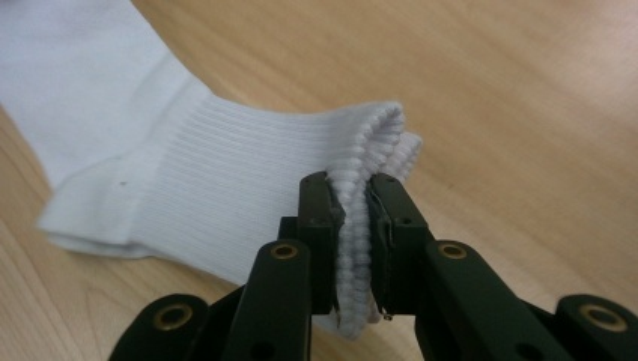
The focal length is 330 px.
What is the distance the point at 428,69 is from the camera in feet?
0.554

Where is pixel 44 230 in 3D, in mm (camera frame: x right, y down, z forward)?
(-117, 22, 139)

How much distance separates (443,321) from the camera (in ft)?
0.211

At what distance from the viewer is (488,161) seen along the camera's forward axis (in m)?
0.147

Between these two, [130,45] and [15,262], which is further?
[130,45]

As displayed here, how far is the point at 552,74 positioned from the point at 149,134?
20.3 cm

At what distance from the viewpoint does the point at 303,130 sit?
15.2 cm

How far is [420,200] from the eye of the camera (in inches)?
5.58

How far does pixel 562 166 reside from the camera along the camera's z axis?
14.4 centimetres

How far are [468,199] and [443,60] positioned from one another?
7.7 cm

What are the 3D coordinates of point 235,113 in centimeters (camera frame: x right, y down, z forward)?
(-4.1, -3.3, 16.2)

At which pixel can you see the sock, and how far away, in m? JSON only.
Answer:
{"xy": [149, 151], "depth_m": 0.153}

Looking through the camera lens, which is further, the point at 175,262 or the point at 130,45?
the point at 130,45

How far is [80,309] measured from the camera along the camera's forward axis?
0.133 m

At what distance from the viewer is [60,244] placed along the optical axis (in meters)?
0.135

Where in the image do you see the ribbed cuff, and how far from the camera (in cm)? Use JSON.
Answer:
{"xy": [367, 151], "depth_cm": 11.7}

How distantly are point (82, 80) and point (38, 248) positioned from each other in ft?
0.289

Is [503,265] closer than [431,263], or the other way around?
[431,263]

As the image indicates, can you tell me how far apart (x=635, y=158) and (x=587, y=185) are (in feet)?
0.088
